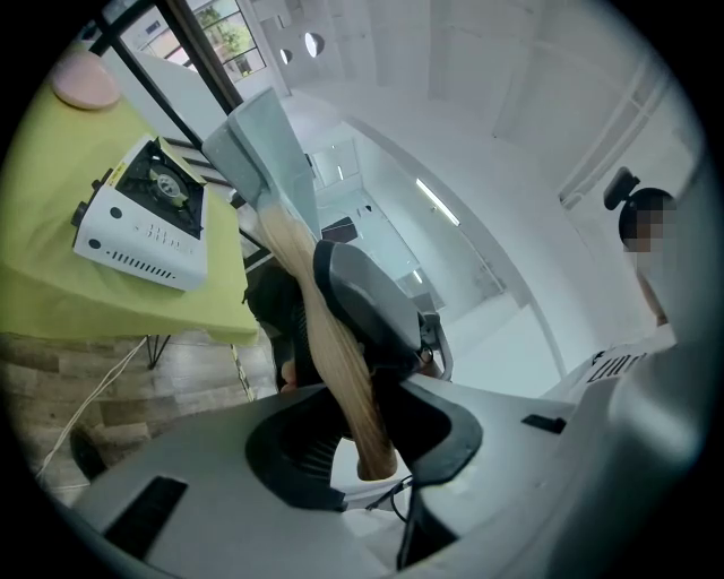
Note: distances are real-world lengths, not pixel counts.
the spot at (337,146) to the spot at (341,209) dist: 4.9 ft
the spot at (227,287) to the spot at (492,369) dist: 5.0 ft
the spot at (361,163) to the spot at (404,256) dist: 8.4 ft
